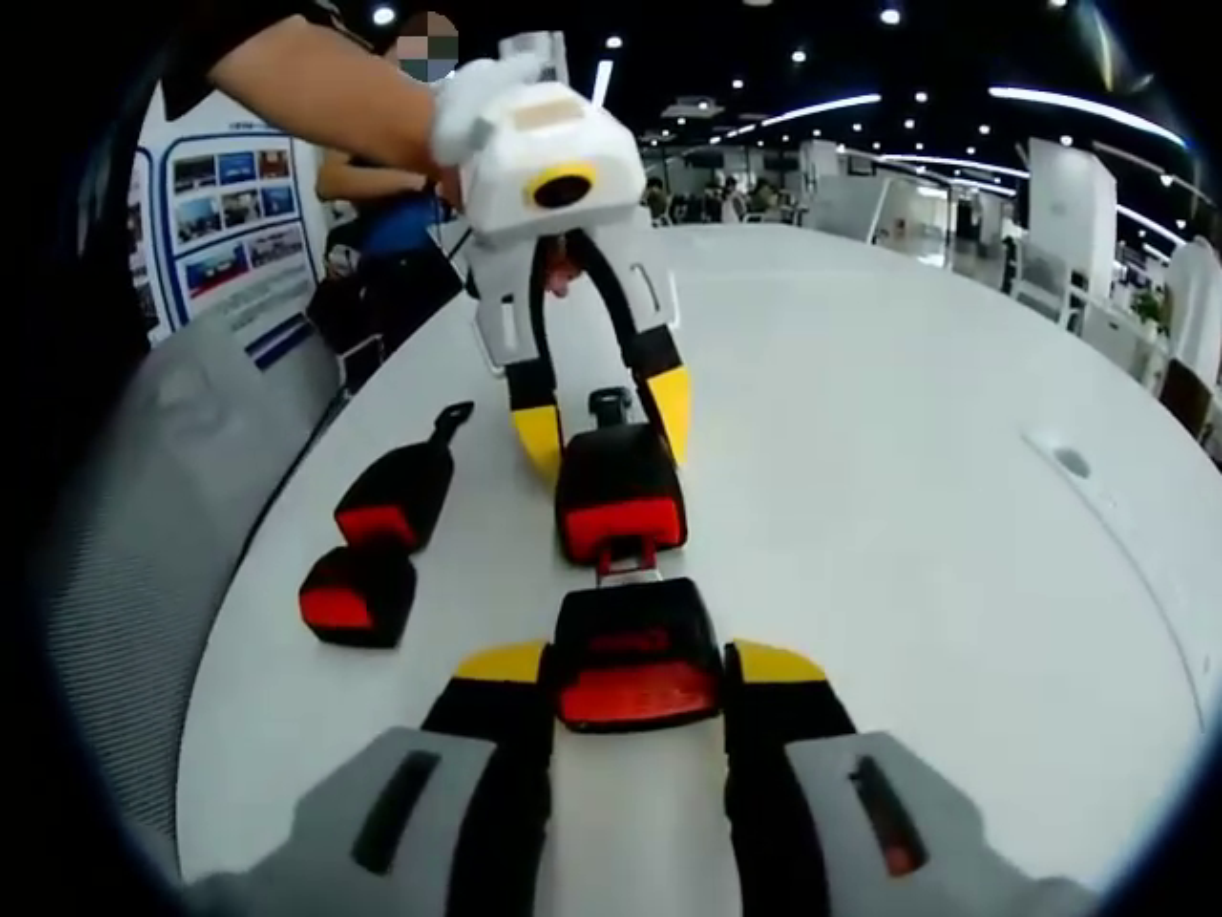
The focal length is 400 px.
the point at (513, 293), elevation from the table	9.8 centimetres
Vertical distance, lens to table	13.4 centimetres
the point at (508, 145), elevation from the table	16.1 centimetres
